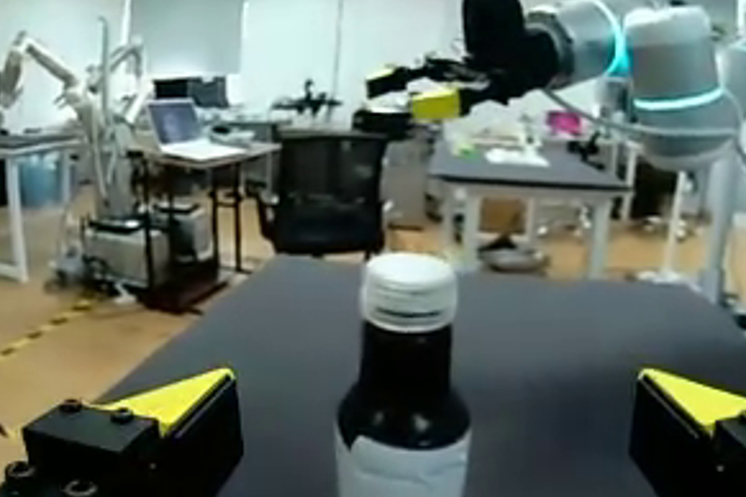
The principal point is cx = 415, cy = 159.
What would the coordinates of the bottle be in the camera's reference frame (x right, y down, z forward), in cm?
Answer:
[-0.9, 10.2, 20.7]
